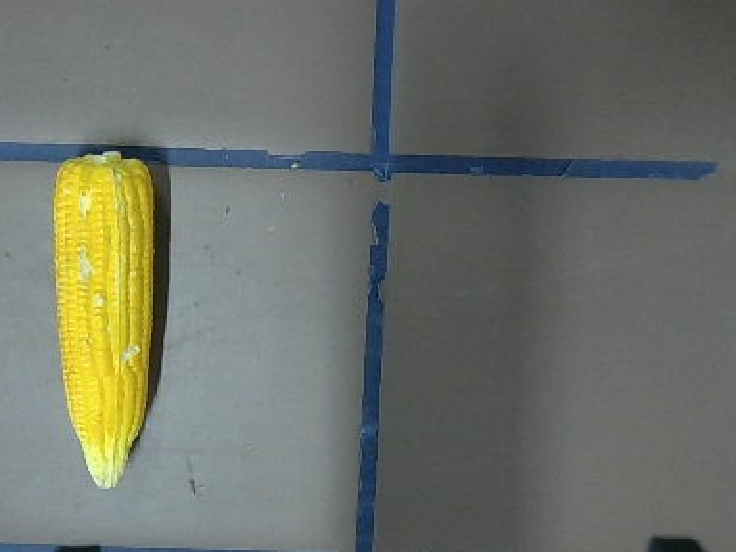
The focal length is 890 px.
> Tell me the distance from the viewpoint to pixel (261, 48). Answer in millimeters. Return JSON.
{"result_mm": 479}
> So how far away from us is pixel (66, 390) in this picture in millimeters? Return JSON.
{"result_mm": 486}
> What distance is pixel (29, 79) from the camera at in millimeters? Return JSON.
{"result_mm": 473}
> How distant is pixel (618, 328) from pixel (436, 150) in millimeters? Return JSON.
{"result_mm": 149}
